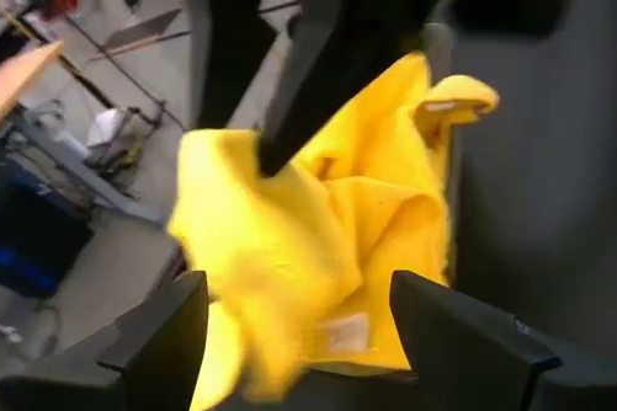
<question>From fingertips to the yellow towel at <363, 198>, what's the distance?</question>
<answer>0.099 m</answer>
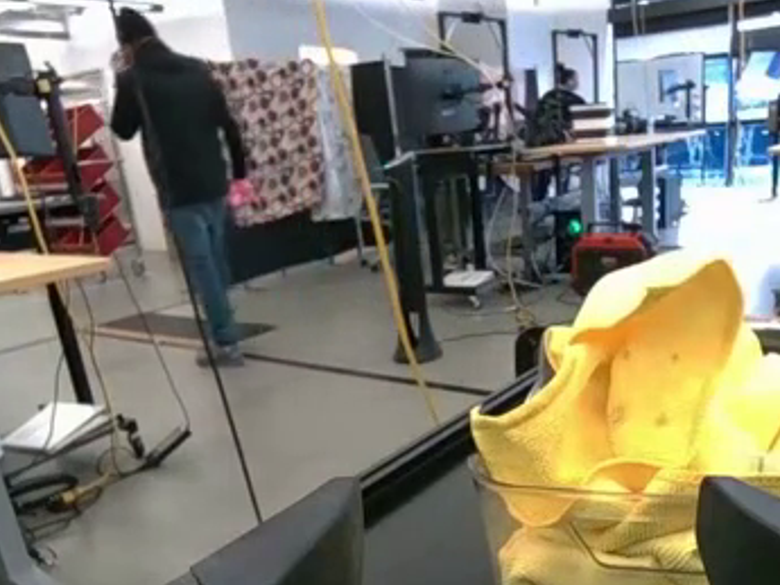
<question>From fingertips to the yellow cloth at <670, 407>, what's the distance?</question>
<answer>0.194 m</answer>
